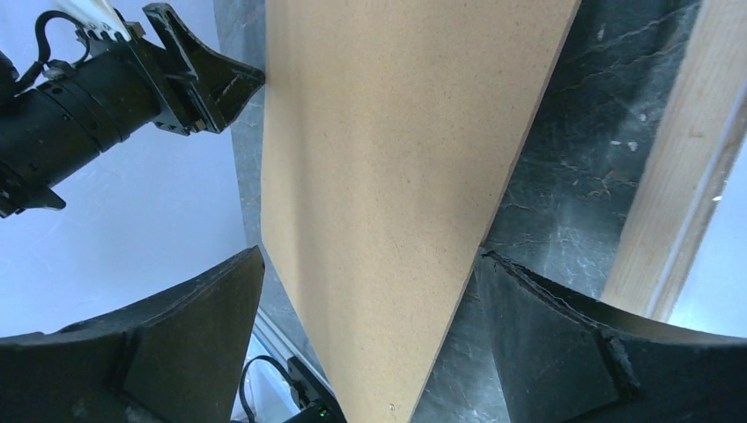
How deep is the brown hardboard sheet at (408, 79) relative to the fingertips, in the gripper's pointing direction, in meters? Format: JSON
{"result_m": 0.101}
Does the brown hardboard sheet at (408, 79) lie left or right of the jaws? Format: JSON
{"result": "right"}
